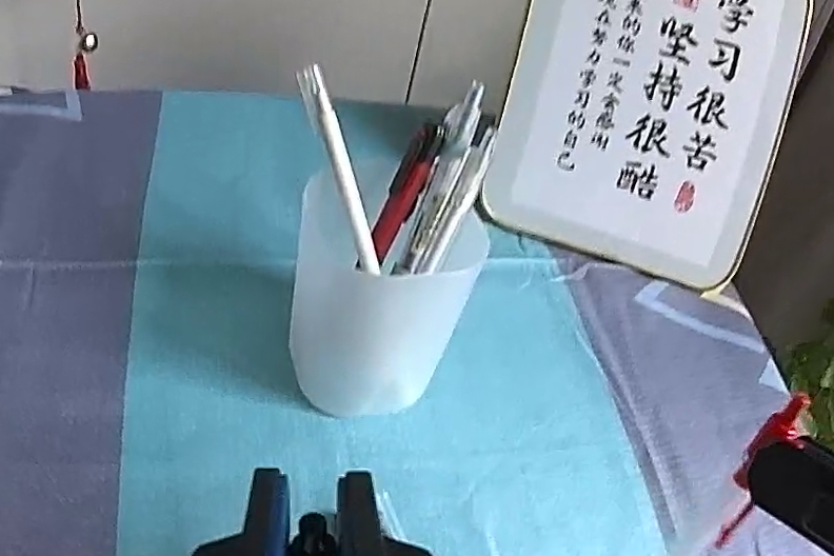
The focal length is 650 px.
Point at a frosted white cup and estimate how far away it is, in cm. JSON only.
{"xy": [366, 340], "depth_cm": 25.7}
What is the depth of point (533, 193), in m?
0.39
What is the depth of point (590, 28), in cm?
34.4
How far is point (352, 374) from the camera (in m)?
0.28
